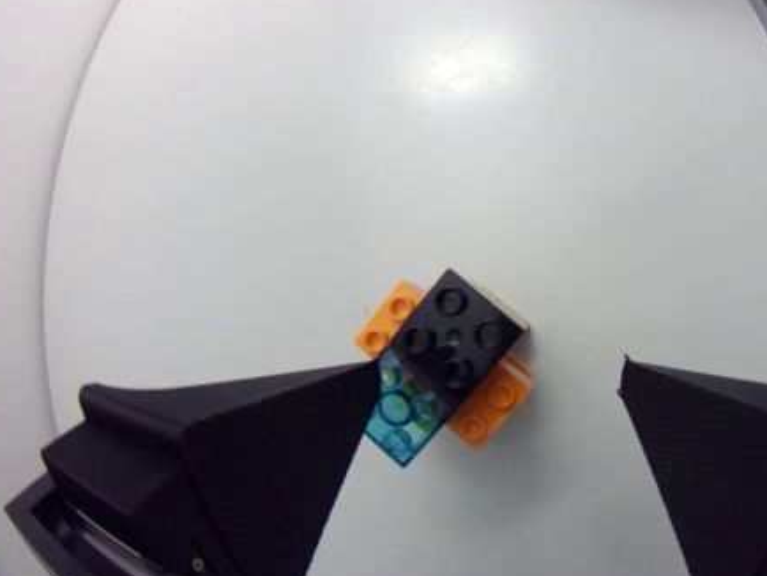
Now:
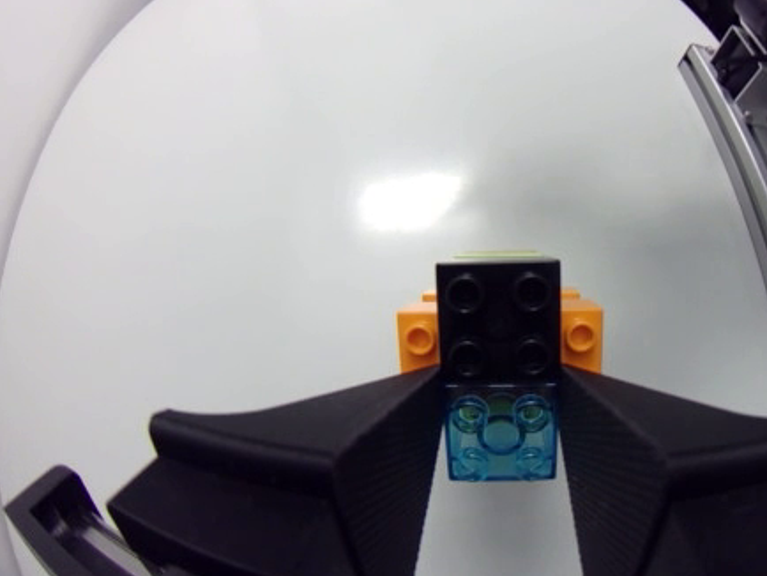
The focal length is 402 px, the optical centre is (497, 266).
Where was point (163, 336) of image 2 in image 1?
[202, 69]
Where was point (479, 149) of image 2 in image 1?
out of view
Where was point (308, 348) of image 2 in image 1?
[311, 27]
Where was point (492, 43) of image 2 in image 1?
out of view
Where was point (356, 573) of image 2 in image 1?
on the gripper
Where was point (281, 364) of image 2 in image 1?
[289, 43]
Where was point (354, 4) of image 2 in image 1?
out of view
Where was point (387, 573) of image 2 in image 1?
on the gripper
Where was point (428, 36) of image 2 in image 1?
out of view
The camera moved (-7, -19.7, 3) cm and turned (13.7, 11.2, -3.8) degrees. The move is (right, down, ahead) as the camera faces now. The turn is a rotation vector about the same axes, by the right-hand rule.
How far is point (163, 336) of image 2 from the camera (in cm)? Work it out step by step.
Match in image 1: (202, 69)
Lens distortion: too large to triangulate
Depth ≈ 22.2 cm
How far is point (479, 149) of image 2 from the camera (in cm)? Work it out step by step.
Match in image 1: out of view, so can't triangulate
Depth ≈ 30.9 cm
